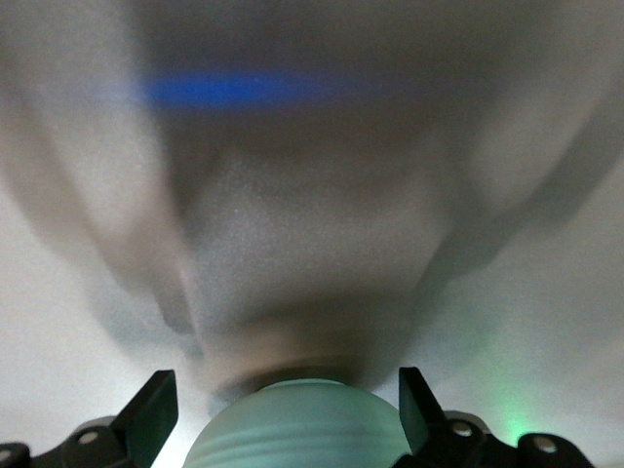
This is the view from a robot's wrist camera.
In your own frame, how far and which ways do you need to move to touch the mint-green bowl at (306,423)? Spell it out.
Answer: Right eight millimetres, then down six millimetres, then back twenty-eight millimetres.
